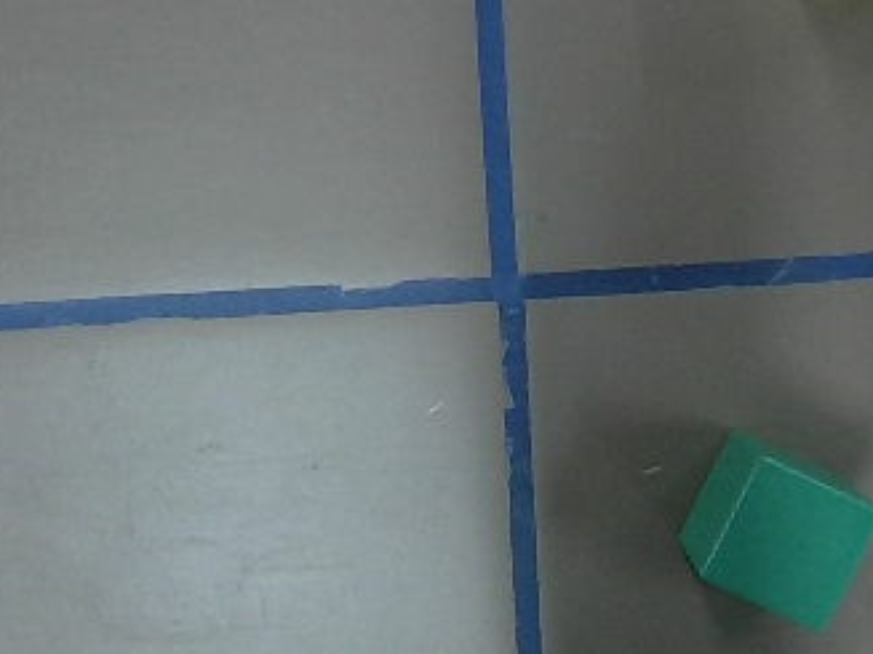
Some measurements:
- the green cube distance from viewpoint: 43.3 cm
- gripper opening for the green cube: 6.1 cm
